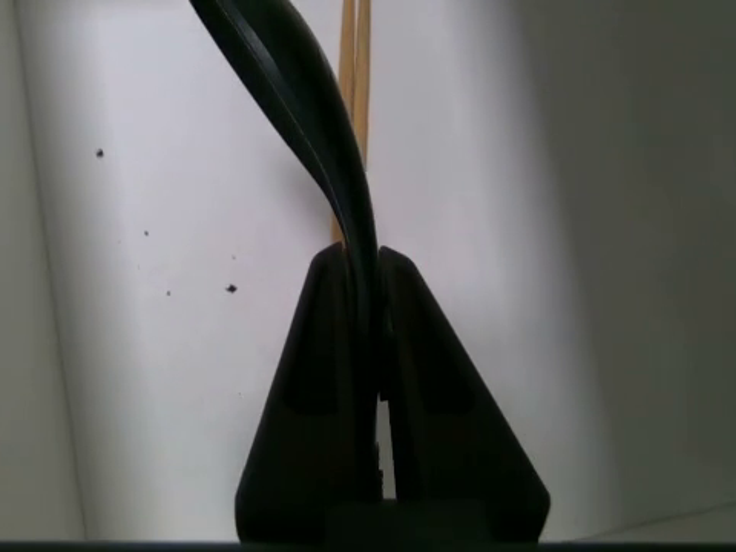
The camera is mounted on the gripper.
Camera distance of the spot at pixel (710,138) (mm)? ~241 mm.
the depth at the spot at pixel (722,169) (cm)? ~24.1 cm.
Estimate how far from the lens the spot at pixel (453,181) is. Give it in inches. ~8.9 in.
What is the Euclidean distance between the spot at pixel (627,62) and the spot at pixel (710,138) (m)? ~0.052 m.
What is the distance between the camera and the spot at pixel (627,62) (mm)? ~240 mm.
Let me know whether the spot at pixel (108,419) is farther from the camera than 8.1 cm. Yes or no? Yes.
